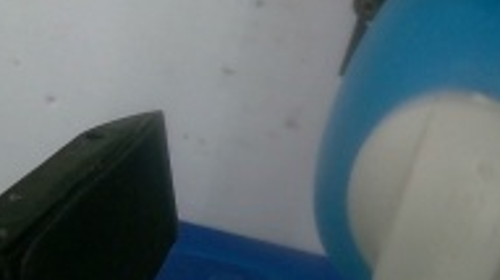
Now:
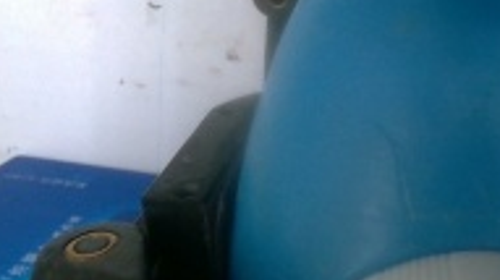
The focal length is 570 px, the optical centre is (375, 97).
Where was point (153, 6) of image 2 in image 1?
[227, 71]
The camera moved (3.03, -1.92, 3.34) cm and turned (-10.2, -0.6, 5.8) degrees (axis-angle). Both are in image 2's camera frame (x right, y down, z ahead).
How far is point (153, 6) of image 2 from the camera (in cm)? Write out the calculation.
Same point in image 1: (227, 71)
Lens distortion: small
With the camera's turn undone = (227, 71) rotated by (10.2, 0.6, -5.8) degrees = (223, -17)
Disparity in x = 223 - 153 = 70 px
Pixels from centre = 223 - 375 = -152 px
Depth = (focal length * move right - pixels from centre * move ahead) / disparity = (570 * 3.03 - (-152) * 3.34) / 70 = (1727.1 - (-507.68)) / 70 = 2234.78 / 70 = 31.9 cm
